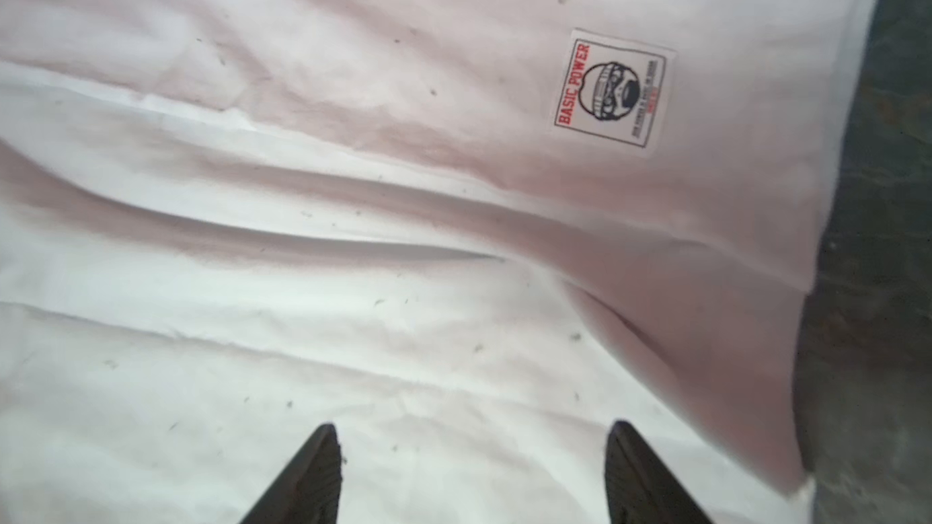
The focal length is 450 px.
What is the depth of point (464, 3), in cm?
19.7
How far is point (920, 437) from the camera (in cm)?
14.3
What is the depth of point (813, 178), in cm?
15.9
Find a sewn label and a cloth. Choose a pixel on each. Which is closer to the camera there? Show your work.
Sewn label: pixel (616, 74), depth ≈ 17.9 cm
Cloth: pixel (257, 183), depth ≈ 20.8 cm
Depths: 17.9 < 20.8
Answer: sewn label
